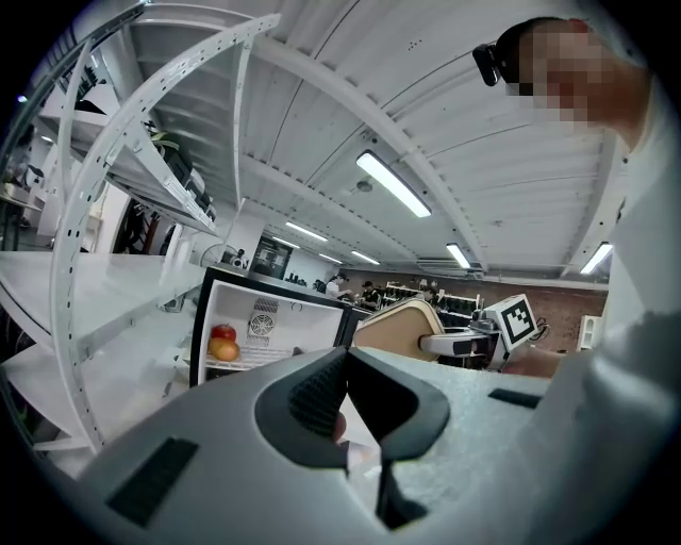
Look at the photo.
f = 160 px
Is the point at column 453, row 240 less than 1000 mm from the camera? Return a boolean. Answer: False
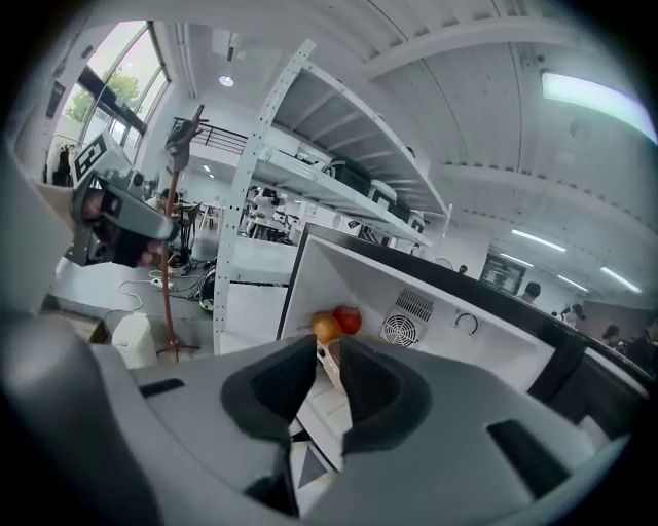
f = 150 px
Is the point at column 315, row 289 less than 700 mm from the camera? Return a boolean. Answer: True
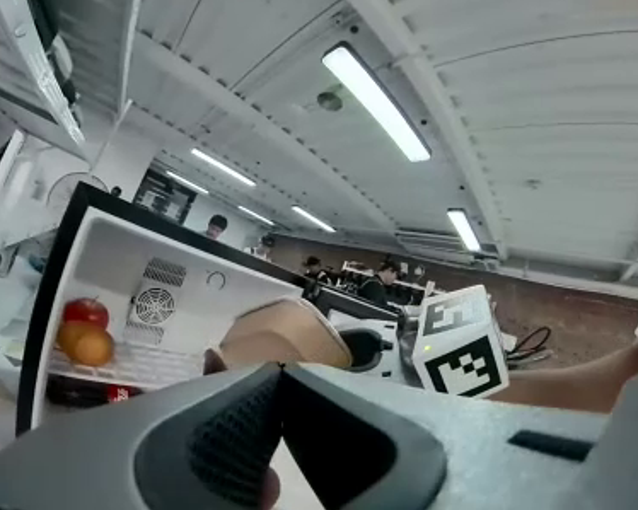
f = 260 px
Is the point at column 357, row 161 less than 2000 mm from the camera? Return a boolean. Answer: False
